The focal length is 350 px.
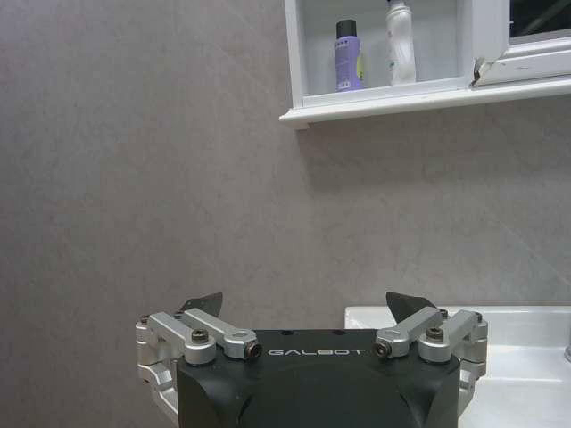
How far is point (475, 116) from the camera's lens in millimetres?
613

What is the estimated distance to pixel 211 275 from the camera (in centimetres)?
77.9

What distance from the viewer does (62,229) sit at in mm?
835

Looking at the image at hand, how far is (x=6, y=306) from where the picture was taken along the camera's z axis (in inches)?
35.41

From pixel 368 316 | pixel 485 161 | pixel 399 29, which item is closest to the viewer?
pixel 399 29

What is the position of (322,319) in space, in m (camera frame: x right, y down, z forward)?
(0.073, 0.213, 0.739)

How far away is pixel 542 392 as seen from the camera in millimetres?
542

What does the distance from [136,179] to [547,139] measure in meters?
0.804

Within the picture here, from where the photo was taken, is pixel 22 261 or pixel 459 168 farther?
pixel 22 261

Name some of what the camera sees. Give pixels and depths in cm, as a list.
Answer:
- purple bottle (348, 55): 58.1 cm
- white bottle (401, 42): 55.2 cm

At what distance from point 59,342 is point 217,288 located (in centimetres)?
47.3

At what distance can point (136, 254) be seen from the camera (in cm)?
80.7

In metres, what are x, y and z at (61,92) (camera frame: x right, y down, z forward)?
(-0.512, -0.286, 0.780)

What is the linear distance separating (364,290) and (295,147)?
1.044ft

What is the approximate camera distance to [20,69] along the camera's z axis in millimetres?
790

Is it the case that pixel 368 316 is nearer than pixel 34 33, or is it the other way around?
pixel 368 316

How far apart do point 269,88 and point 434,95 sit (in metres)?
0.312

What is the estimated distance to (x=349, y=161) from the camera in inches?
26.54
